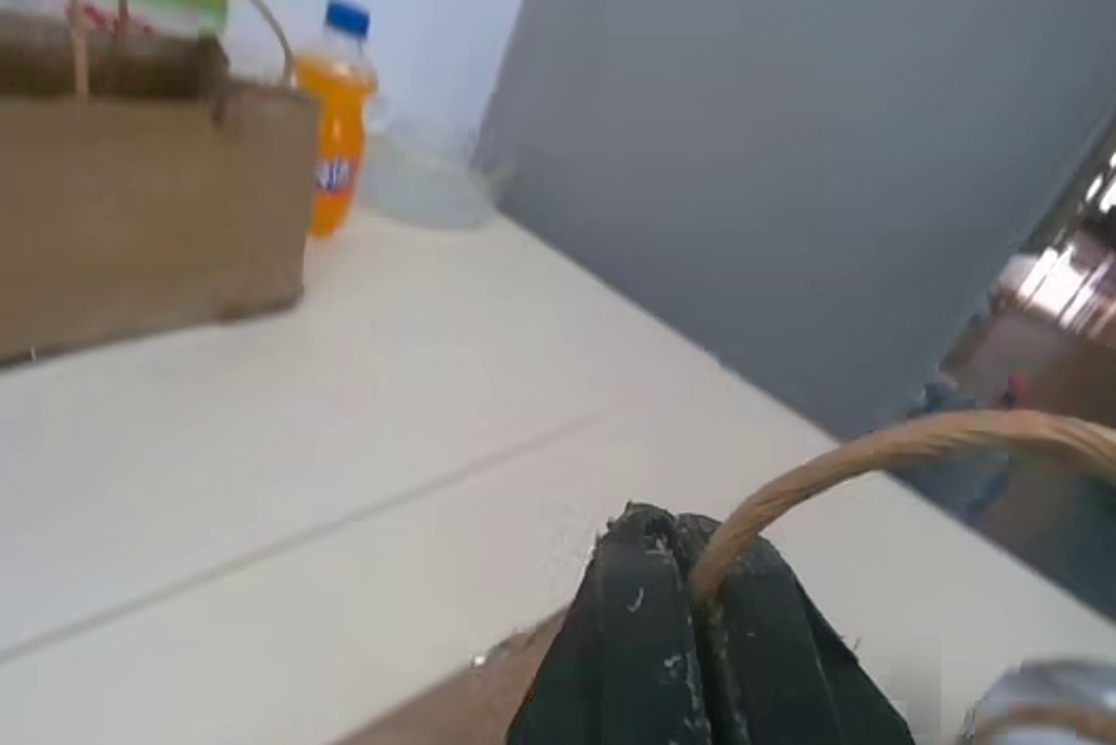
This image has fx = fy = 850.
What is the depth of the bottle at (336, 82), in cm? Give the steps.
Physical size ≈ 13.0 cm
Edge pixels: (329, 5), (348, 205)
Size in pixels = √((348 - 329)² + (205 - 5)²) = 201 px
Depth = focal length × physical size / size in pixels = 850 × 13.0 / 201 = 55.0 cm
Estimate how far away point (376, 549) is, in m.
0.376
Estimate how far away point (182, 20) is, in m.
0.458
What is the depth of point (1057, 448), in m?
0.063
